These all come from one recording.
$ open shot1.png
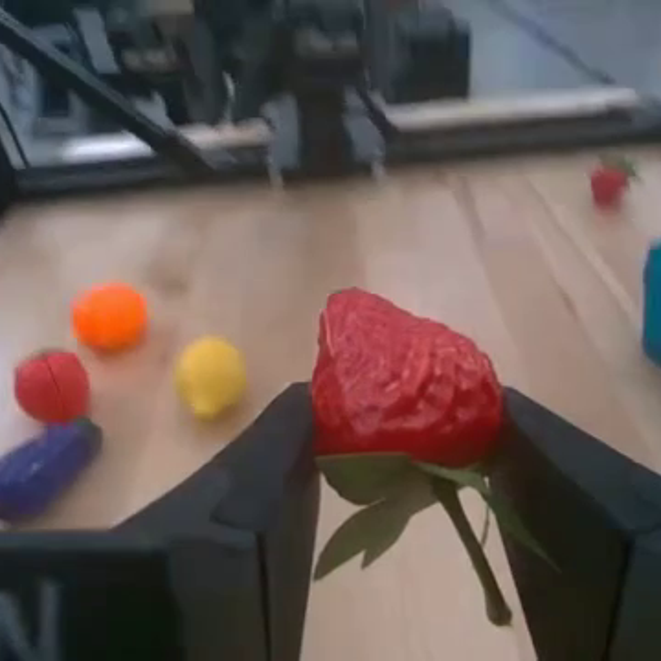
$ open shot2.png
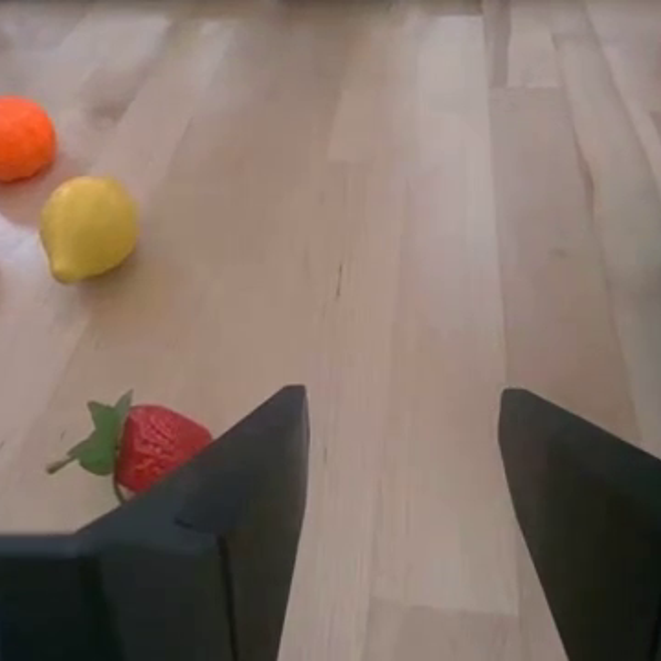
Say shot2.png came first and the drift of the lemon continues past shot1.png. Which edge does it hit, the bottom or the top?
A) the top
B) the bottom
B
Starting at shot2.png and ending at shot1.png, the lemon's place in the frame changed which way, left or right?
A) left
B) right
B
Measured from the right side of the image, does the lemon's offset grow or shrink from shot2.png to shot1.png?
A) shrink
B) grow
A
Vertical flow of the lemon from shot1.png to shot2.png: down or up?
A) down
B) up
B
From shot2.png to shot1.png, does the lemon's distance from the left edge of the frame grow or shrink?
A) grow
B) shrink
A
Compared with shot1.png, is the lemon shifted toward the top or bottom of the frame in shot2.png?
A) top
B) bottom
A
